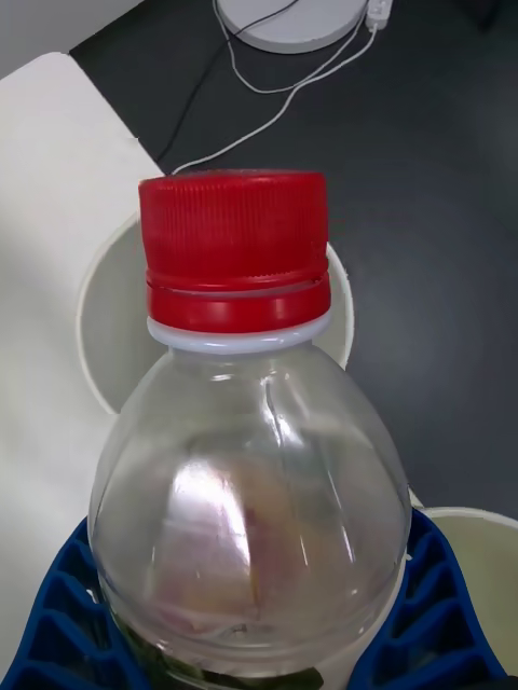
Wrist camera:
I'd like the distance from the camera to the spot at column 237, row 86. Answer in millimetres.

around 1510 mm

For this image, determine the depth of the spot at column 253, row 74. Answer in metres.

around 1.52 m

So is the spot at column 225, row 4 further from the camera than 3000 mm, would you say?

no

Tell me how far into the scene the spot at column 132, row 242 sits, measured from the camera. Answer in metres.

around 0.35 m

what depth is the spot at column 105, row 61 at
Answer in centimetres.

around 157 cm

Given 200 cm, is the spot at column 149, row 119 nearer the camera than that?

yes

